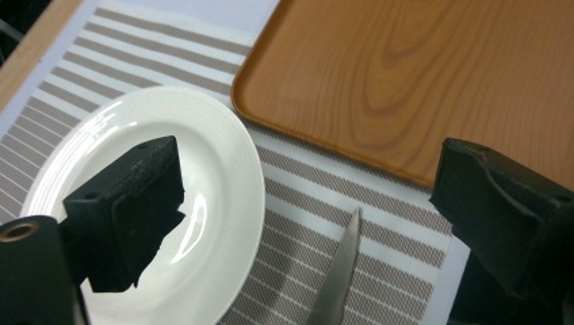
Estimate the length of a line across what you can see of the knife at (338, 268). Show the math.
Real span ≈ 1.6 cm
Endpoints: (330, 265), (353, 274)
Span in the image = √((353 − 330)² + (274 − 265)²) = 25 px
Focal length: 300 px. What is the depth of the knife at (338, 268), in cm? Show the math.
Depth = focal length × real span / span in the image = 300 × 1.6 / 25 = 19.2 cm
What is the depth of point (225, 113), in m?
0.229
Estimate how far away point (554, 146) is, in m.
0.195
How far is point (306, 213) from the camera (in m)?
0.223
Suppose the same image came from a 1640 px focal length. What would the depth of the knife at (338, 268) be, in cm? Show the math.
Depth = focal length × real span / span in the image = 1640 × 1.6 / 25 = 105.0 cm
